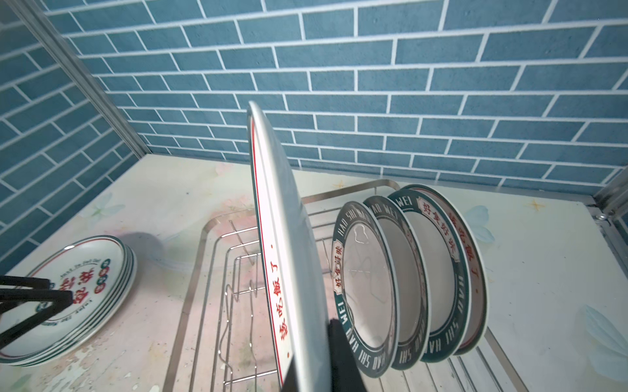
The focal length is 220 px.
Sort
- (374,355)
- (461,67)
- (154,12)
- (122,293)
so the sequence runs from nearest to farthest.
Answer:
(374,355), (461,67), (122,293), (154,12)

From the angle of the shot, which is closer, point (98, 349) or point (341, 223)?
point (341, 223)

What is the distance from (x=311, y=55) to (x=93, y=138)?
672 mm

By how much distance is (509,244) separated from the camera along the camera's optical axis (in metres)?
0.380

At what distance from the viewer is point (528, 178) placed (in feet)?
1.483

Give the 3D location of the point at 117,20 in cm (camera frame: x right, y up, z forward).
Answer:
(-42.0, 36.1, 46.1)

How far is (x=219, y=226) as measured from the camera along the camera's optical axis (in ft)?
1.586

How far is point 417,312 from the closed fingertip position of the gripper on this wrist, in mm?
142

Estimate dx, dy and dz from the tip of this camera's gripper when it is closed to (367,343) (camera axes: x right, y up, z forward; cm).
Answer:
(5.7, -10.0, 16.3)

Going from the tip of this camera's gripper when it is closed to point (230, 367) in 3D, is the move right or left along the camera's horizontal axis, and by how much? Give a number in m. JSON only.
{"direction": "left", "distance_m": 0.125}

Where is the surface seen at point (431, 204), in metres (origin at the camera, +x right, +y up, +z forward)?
(0.118, 0.000, 0.232)

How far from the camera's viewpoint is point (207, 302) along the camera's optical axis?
14.92 inches

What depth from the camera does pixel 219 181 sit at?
1.903ft

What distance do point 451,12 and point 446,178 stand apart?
297 millimetres

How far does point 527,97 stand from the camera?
14.02 inches

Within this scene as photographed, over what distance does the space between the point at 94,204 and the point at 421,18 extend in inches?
32.74

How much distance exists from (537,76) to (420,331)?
1.318 ft

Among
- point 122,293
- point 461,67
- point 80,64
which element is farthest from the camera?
point 80,64

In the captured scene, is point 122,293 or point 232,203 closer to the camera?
point 122,293

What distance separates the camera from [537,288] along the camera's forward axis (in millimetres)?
330

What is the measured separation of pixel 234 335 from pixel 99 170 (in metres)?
0.661

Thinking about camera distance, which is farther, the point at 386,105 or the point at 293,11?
the point at 386,105

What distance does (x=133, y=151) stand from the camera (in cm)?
72.2

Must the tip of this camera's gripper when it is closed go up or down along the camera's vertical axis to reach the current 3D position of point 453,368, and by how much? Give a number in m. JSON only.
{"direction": "down", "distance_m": 0.146}

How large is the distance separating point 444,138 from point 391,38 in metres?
0.206

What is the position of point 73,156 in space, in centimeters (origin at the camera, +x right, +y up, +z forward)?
(-66.0, 12.3, 59.3)

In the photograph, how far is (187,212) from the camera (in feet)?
1.714
